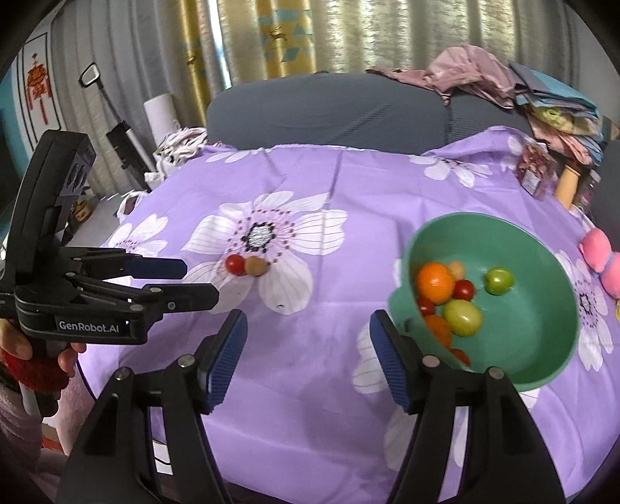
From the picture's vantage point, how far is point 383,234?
11.18 inches

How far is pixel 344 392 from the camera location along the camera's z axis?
0.558 ft

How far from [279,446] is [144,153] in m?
1.574

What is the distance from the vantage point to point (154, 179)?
0.848 m

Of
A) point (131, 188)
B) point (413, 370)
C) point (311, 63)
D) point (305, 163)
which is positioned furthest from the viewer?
point (131, 188)

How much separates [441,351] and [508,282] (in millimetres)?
174

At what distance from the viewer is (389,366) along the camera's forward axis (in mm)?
85

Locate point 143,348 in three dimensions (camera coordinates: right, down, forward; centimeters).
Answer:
(-18.5, 10.4, 20.0)

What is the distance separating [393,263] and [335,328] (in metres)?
0.093

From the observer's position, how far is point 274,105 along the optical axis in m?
0.599

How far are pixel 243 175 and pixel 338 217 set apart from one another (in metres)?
0.286

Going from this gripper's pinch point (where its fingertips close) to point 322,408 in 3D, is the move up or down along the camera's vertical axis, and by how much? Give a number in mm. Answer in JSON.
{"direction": "down", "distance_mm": 88}

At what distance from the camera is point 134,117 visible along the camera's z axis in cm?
102.7

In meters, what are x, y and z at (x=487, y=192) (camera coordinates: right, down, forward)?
(0.349, -0.122, 0.366)

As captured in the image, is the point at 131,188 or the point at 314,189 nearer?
the point at 314,189

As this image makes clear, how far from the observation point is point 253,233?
33.0 cm

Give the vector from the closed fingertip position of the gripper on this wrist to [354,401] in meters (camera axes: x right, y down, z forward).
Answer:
(0.033, 0.081, 0.032)

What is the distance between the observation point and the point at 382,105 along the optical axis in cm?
51.6

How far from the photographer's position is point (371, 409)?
149 mm

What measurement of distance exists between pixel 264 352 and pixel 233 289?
98 mm

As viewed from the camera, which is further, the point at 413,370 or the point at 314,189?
the point at 314,189

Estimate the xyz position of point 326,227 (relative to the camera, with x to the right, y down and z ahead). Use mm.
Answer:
(20, -34, 309)

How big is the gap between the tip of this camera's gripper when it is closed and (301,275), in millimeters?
154

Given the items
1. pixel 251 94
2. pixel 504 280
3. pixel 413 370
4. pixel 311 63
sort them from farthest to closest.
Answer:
pixel 311 63, pixel 251 94, pixel 504 280, pixel 413 370

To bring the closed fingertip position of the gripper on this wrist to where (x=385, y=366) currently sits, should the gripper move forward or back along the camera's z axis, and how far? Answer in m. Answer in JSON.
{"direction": "back", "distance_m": 0.039}

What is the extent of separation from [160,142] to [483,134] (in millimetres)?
1379
